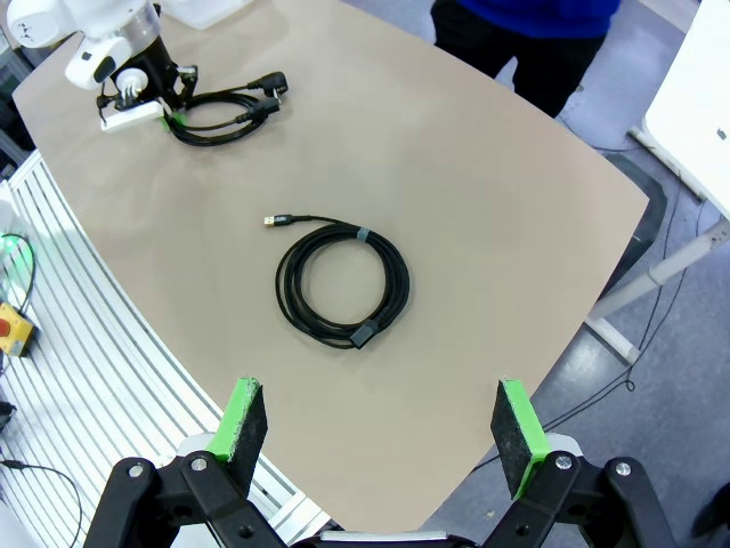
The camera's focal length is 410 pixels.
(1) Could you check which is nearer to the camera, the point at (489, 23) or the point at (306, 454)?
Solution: The nearer one is the point at (306, 454).
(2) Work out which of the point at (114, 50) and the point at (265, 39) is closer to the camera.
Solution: The closer one is the point at (114, 50).
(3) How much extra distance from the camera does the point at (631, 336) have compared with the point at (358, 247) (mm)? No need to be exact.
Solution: Around 810 mm, I think.
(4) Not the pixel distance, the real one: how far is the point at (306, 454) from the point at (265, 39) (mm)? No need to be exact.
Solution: ~653 mm
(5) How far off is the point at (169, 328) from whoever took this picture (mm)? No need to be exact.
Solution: That's 463 mm.
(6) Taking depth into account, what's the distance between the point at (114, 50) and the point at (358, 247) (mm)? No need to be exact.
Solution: The distance is about 378 mm.
